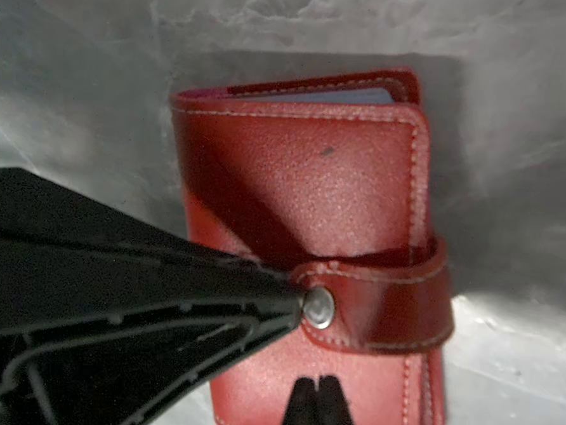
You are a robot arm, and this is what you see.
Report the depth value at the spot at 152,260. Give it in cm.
10.3 centimeters

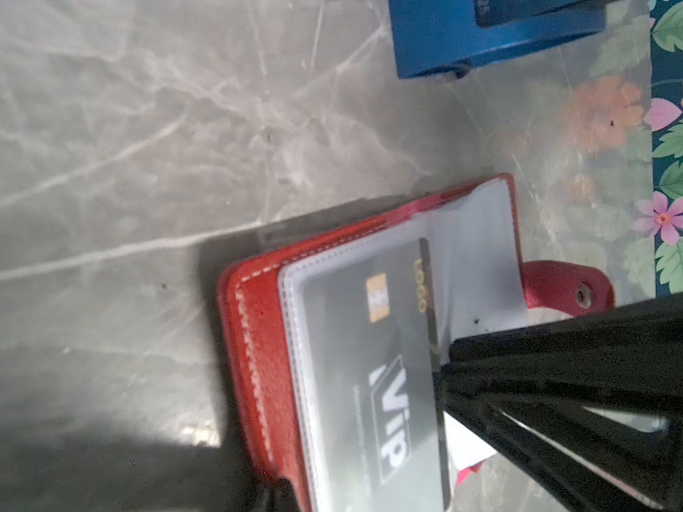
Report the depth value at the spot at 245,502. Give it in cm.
9.2 centimeters

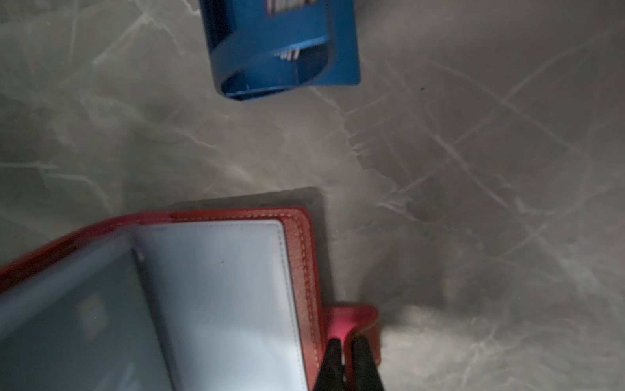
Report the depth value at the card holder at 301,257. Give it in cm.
10.4 centimeters

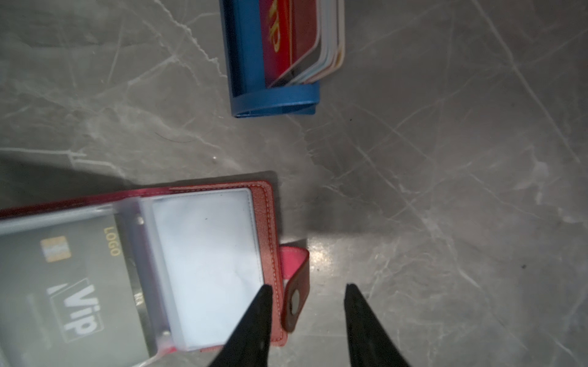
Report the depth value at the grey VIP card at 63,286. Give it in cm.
10.0 centimeters

